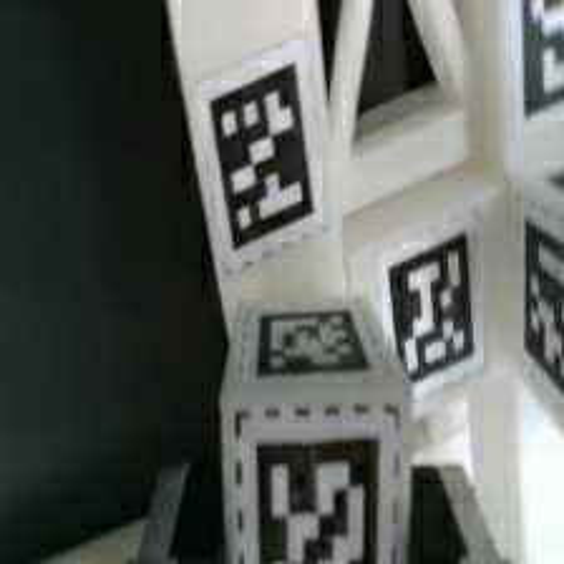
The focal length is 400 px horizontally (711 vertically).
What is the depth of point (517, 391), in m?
0.11
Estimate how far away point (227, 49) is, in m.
0.09
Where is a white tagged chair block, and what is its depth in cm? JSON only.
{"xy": [315, 401], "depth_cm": 6.3}
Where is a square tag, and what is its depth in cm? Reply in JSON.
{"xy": [258, 119], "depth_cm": 9.1}
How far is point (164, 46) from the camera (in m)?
0.17
